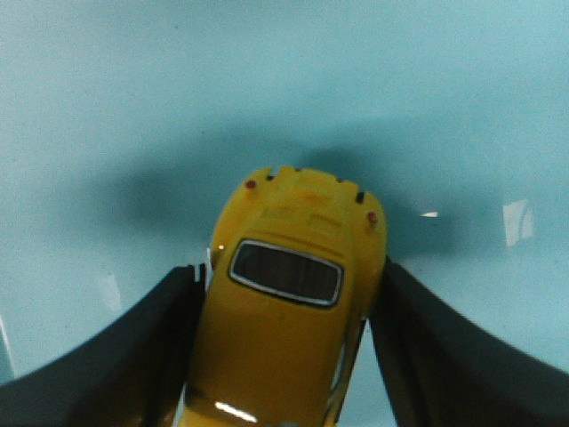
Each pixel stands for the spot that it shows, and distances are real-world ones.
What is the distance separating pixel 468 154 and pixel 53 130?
145 mm

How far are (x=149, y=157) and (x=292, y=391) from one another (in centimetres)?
9.7

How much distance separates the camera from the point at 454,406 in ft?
0.242

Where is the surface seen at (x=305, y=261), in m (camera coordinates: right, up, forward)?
(0.005, -0.015, 0.099)

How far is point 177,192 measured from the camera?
0.157 meters

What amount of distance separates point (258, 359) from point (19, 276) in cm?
11.6

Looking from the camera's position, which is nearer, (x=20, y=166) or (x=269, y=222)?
(x=269, y=222)

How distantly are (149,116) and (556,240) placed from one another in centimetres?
14.9

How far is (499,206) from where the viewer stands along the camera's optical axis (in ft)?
0.501

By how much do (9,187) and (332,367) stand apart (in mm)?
133

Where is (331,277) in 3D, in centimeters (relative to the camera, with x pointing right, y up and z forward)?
(1.0, -1.9, 9.8)

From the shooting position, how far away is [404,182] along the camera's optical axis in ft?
0.502

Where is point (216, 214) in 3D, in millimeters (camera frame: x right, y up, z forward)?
(-25, -8, 158)

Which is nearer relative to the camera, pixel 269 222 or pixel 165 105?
pixel 269 222

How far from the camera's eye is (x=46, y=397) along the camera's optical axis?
2.47 inches

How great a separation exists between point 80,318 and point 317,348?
0.363ft

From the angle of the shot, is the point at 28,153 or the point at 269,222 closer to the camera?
the point at 269,222

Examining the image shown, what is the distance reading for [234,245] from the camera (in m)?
0.103

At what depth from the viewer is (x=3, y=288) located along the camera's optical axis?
0.164m

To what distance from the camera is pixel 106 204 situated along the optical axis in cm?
15.9

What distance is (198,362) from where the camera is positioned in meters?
0.097
